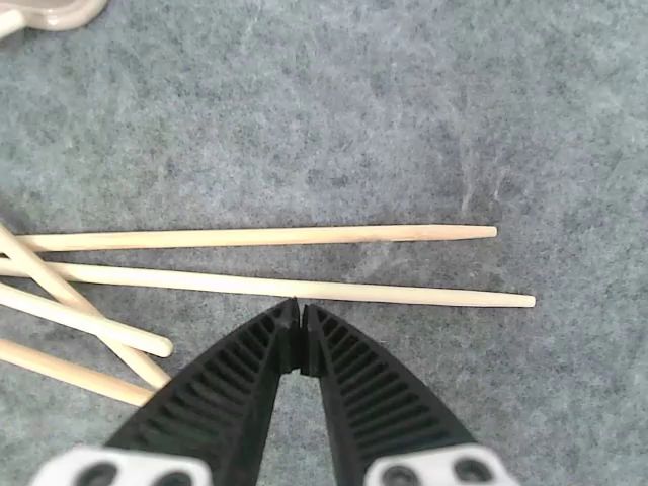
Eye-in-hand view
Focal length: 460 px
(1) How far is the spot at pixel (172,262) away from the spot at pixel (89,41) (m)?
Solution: Approximately 0.080 m.
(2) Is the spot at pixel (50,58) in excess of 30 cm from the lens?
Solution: no
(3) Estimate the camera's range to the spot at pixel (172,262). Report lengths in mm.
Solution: The depth is 153 mm.
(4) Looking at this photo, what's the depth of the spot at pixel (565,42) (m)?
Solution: 0.171 m.
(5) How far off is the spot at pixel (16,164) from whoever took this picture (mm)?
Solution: 150 mm from the camera.
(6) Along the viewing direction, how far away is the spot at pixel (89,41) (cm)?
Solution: Roughly 15.5 cm.
